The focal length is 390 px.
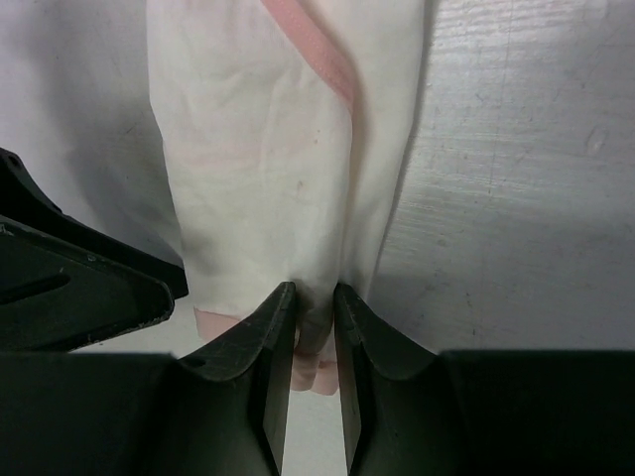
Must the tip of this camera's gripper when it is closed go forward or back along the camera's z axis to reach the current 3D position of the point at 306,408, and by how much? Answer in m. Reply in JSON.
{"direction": "forward", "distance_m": 0.040}

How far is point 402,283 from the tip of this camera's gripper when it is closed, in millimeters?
36

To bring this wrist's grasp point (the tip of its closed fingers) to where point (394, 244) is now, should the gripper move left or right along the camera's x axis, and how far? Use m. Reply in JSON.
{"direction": "right", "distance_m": 0.030}

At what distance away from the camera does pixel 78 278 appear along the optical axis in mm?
136

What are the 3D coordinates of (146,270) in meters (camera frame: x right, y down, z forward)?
(-0.086, 0.017, 0.197)

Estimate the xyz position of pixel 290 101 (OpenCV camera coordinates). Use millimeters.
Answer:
(-8, -42, 122)

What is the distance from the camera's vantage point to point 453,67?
0.104 m

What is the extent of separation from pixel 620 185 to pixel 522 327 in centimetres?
4.8

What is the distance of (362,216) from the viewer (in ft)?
0.418

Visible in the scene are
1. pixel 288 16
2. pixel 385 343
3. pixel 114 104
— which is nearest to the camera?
pixel 385 343

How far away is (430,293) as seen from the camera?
13.1 cm

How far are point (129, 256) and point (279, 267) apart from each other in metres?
0.095

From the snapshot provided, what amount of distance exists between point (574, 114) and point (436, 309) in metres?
0.070

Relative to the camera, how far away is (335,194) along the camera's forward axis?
0.403 feet

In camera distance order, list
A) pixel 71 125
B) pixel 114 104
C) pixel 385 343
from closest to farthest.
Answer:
pixel 385 343, pixel 114 104, pixel 71 125

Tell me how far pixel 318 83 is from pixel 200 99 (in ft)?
0.160

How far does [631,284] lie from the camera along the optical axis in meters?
0.098

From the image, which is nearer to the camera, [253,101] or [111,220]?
[253,101]

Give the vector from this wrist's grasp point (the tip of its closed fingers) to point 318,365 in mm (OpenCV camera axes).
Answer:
(4, 33, 8)

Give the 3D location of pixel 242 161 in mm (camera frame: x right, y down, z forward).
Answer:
(-26, -27, 140)

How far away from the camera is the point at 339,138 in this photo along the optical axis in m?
0.116

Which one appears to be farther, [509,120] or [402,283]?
[402,283]

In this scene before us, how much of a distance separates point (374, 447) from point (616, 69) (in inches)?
3.72

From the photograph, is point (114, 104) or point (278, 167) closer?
point (278, 167)

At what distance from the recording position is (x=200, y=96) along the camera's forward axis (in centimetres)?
13.8

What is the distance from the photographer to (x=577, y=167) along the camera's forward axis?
0.096 metres
